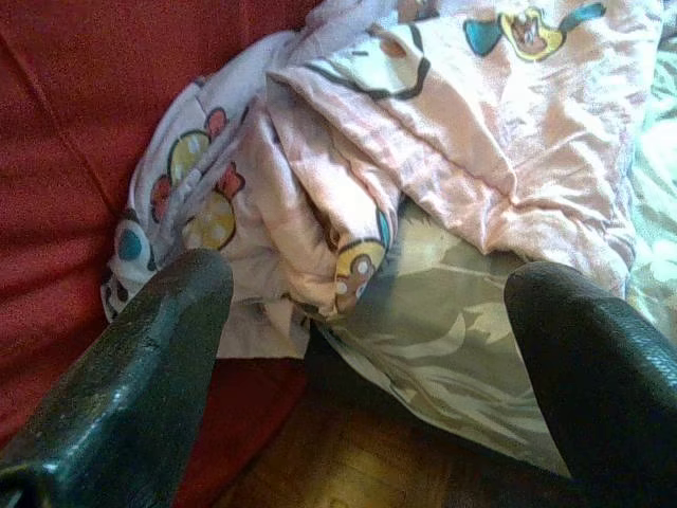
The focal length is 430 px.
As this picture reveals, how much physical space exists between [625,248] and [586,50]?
0.675ft

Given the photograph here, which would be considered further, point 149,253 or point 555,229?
point 149,253

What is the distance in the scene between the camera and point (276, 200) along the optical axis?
1.108 feet

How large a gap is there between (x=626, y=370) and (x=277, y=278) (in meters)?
0.31

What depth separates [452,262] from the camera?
1.150 ft

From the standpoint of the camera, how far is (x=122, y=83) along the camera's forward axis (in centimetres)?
34.4

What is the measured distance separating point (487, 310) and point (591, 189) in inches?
4.70

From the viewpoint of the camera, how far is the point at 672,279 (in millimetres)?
313

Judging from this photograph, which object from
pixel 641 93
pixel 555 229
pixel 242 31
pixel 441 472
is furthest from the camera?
pixel 441 472

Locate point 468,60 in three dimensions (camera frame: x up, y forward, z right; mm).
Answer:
(190, 417, 129)

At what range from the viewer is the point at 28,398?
1.187 ft

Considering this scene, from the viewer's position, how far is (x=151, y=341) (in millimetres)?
64

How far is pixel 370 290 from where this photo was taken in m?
0.37

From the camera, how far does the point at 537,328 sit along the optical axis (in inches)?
3.47

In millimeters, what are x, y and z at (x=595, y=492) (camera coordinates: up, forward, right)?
(-39, 70, 43)

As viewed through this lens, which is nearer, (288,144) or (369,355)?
(288,144)

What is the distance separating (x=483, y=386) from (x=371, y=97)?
0.888ft

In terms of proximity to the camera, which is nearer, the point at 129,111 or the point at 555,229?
the point at 555,229

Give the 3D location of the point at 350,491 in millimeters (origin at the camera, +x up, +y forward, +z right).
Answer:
(-354, 635, 20)

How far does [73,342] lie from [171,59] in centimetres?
26.9

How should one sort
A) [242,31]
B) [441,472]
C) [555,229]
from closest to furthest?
[555,229] → [242,31] → [441,472]

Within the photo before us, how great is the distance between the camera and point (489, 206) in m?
0.35

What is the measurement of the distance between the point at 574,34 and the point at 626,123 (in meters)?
0.13
